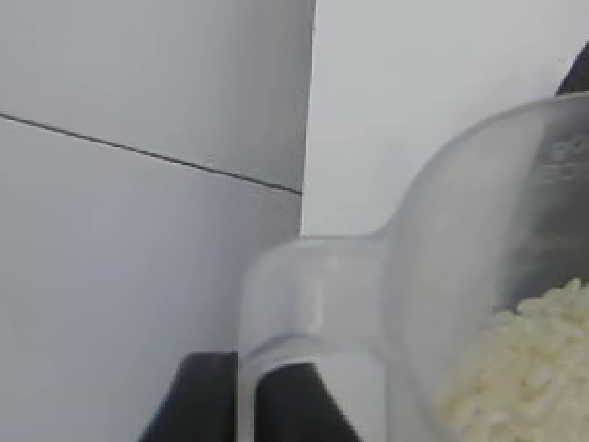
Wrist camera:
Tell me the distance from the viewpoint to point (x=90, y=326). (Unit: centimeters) 50.1
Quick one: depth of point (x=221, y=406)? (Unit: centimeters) 10.4
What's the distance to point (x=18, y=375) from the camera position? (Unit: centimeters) 46.8
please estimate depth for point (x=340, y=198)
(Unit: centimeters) 51.3
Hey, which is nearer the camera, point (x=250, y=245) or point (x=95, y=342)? point (x=95, y=342)
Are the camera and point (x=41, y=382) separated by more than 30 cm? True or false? True
